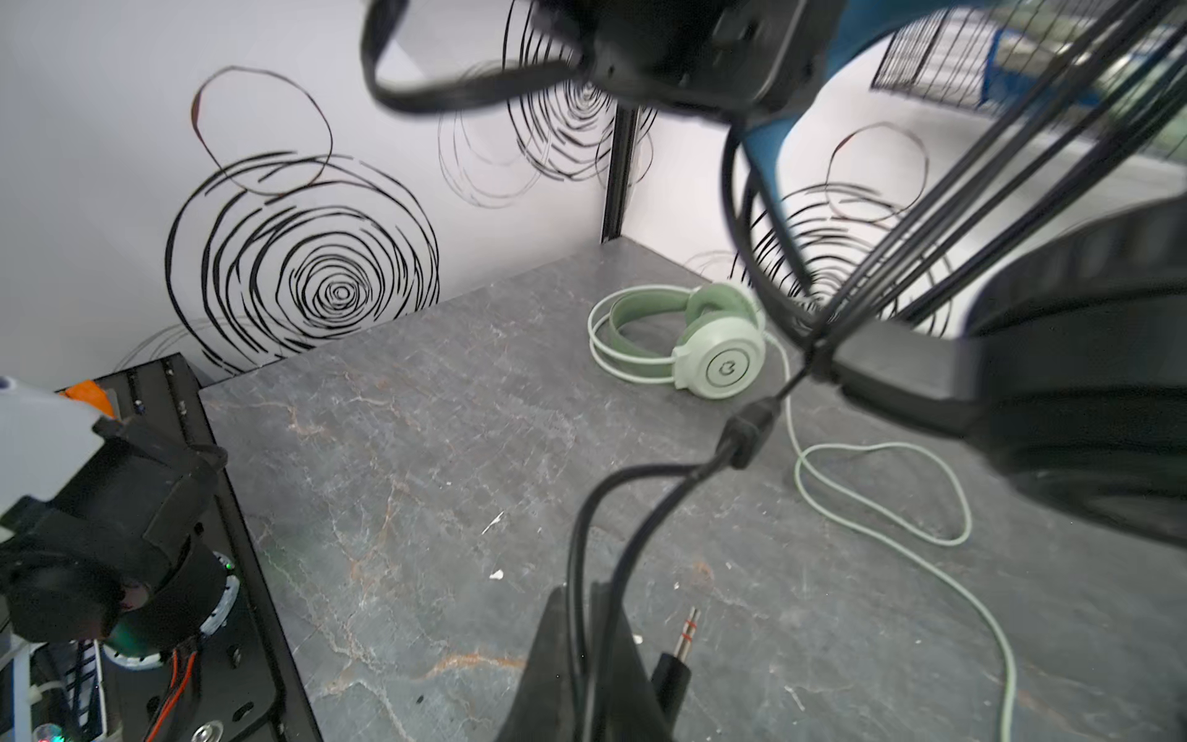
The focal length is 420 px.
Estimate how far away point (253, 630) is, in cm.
28.6
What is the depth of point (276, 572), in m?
0.324
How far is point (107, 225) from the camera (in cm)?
39.6
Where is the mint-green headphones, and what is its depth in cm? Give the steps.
Pixel: (714, 362)
Edge pixels: (590, 345), (763, 339)
Span in the image = sqrt((763 - 590)^2 + (345 - 339)^2) = 173 px
Real span: about 20.1 cm
Depth = focal length * real span / span in the image = 420 * 20.1 / 173 = 48.8 cm
